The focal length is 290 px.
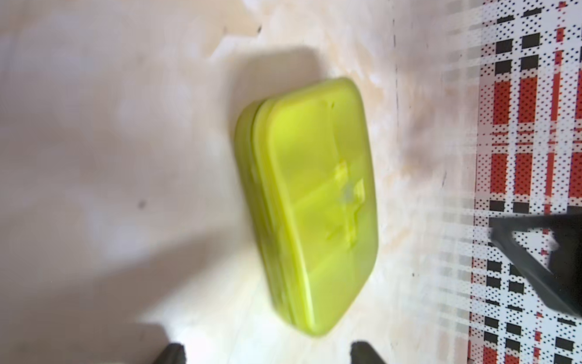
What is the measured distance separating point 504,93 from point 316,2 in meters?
0.538

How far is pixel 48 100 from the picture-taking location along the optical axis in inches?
2.56

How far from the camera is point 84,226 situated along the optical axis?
0.234 ft

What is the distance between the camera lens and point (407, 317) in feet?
0.923

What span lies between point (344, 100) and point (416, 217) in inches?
7.63

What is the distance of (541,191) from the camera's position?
0.536 m

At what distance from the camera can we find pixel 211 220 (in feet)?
0.339

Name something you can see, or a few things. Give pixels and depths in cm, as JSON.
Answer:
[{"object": "box", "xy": [310, 204], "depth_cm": 11.6}]

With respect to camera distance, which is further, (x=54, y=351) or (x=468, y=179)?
(x=468, y=179)

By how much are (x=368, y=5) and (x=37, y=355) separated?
218mm

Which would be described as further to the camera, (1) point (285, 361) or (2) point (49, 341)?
(1) point (285, 361)

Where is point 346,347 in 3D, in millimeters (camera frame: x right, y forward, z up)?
(34, 187, -98)

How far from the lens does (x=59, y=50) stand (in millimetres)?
66

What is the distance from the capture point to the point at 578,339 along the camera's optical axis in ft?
1.750

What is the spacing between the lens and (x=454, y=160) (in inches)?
15.47

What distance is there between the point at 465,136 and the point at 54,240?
480mm

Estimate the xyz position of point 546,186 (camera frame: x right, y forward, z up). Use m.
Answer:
(0.422, 0.531, -0.008)

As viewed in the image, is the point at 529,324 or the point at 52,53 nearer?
the point at 52,53
